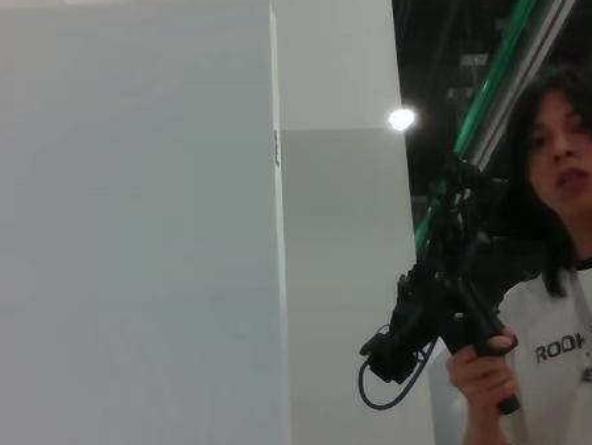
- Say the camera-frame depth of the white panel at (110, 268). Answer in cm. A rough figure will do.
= 83
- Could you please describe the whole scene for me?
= Plain, pale panels fill the left and middle of the view. On the right, a person with long dark hair and a white printed T-shirt is holding up a black handheld device with a cable. Behind them is a dark ceiling area with a bright light and a green strip.
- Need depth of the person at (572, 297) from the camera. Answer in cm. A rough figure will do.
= 114
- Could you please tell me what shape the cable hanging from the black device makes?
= A curved loop
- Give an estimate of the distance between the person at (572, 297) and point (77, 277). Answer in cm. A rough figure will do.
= 69
